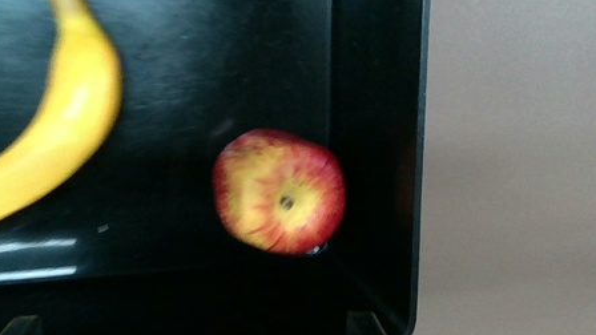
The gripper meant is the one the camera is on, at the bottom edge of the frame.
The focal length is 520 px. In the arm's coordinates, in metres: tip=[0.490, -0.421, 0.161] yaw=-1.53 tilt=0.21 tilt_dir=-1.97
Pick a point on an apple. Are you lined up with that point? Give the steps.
Apple: pixel (277, 181)
Going straight down, the gripper lands at: (164, 184)
Gap right in the picture ≈ 0.058 m
Gap up in the picture ≈ 0.014 m
Picture right, in the arm's axes = (cos(yaw), sin(yaw)) = (cos(-1.53), sin(-1.53)) = (0.041, -0.999)
Picture up, in the arm's axes = (-sin(yaw), cos(yaw)) = (0.999, 0.041)
Move = gap right × picture right + gap up × picture up = 0.058 × (0.041, -0.999) + 0.014 × (0.999, 0.041) = (0.016, -0.057) m
New position = tip + move = (0.490, -0.421) + (0.016, -0.057) = (0.506, -0.478) m
Distance to move = √(0.016² + (-0.057)²) = 0.059 m
Lined up (within 0.02 m)? 0.059 ≥ 0.02, so no
